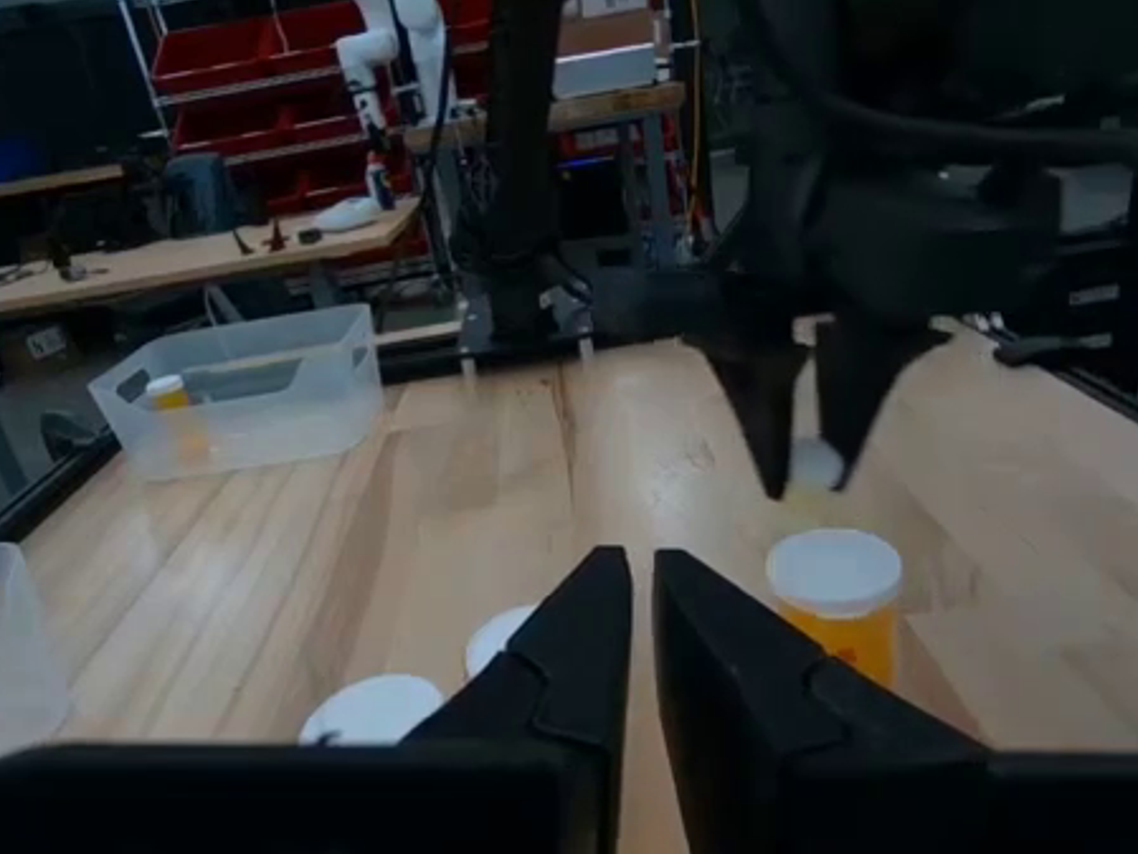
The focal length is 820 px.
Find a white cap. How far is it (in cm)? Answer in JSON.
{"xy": [835, 568], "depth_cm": 28.7}
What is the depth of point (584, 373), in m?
0.700
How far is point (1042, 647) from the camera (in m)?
0.326
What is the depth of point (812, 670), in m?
0.071
